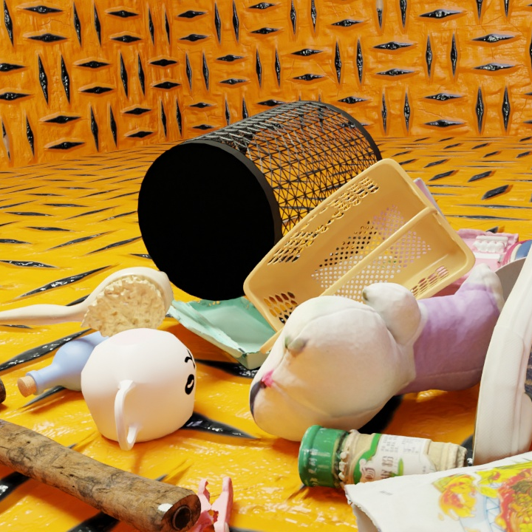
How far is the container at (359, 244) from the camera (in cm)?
60.8
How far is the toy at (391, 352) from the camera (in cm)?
53.2
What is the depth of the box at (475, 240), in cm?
79.2
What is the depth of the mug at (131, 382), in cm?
54.2
